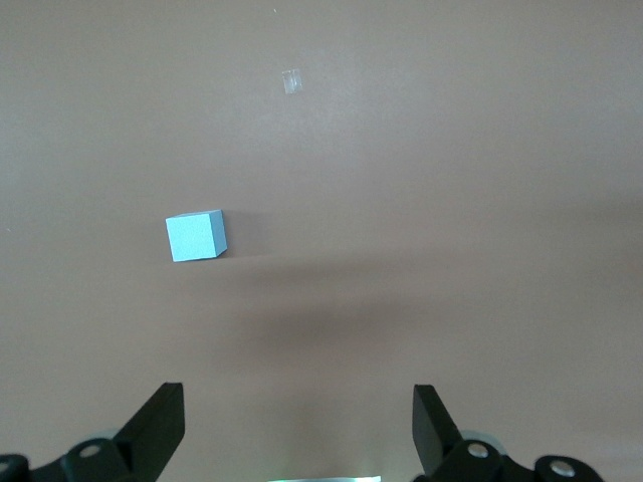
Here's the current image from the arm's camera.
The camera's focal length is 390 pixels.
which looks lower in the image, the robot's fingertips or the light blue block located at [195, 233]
The robot's fingertips are lower in the image.
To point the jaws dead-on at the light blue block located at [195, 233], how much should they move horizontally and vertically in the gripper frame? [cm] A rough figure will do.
Move 16 cm to the left and 5 cm up.
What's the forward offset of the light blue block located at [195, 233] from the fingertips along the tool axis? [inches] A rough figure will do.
14 in along the approach axis.
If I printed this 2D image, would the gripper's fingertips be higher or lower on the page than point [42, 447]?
The gripper's fingertips are higher in the 2D image.
